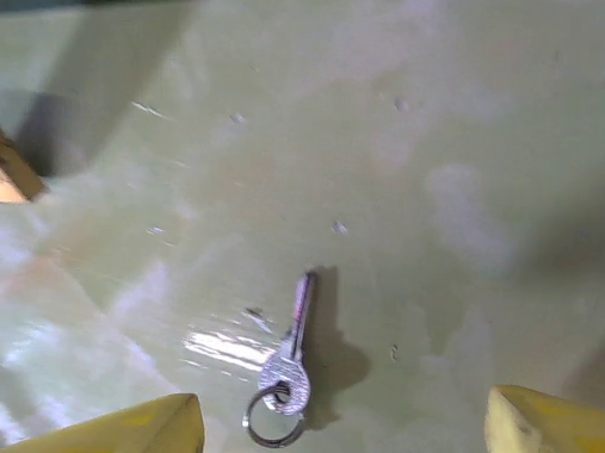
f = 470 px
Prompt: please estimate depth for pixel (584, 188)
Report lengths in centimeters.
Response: 9.0cm

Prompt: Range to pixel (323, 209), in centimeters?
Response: 11.2cm

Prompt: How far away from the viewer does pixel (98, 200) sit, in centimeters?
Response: 14.0cm

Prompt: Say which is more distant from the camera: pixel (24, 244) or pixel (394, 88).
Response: pixel (24, 244)

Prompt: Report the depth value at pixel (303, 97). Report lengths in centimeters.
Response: 11.4cm

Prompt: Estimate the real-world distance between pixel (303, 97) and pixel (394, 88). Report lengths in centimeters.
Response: 2.2cm

